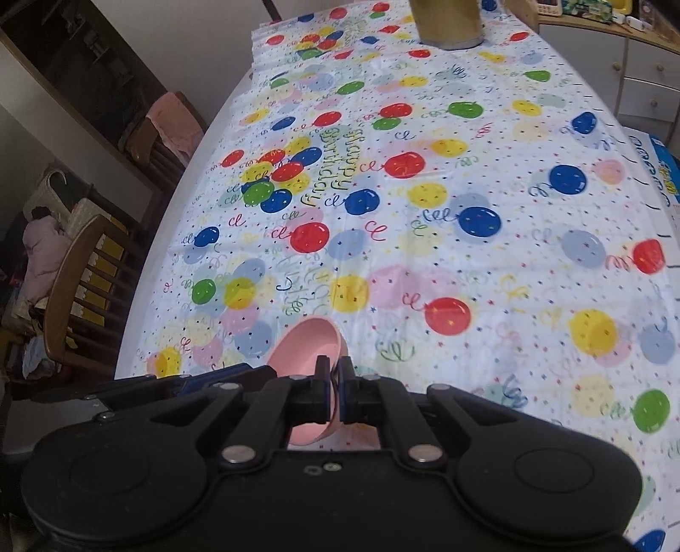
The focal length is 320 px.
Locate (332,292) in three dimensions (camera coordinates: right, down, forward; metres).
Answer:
(-0.002, 0.003, 0.324)

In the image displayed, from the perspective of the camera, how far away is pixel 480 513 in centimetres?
3.8

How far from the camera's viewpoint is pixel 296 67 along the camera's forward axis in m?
0.620

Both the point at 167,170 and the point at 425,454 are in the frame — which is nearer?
the point at 425,454

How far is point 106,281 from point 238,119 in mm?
1444

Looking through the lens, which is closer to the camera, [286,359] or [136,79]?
[286,359]

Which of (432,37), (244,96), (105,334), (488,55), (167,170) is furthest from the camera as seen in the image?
(105,334)

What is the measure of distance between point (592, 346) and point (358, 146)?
371 mm

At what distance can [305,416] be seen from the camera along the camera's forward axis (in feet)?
0.309

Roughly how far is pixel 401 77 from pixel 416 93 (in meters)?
0.071

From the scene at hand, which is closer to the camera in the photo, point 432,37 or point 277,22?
point 432,37

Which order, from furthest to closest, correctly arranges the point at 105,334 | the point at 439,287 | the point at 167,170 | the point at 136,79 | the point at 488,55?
the point at 136,79, the point at 105,334, the point at 167,170, the point at 488,55, the point at 439,287

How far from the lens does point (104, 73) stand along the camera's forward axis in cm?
199.9

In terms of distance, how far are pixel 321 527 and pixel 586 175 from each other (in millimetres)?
409

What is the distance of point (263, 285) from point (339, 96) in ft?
1.213

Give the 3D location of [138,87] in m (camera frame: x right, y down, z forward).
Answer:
(-1.894, -1.959, 2.173)

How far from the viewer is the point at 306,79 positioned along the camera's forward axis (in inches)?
21.65

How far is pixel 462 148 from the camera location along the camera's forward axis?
342mm

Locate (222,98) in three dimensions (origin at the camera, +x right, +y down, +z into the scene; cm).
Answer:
(-44.0, -75.4, 103.5)

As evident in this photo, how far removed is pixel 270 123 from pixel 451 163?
357mm

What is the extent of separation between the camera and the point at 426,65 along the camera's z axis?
44.2 cm

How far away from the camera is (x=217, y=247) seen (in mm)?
420

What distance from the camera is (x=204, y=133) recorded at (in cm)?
107.7
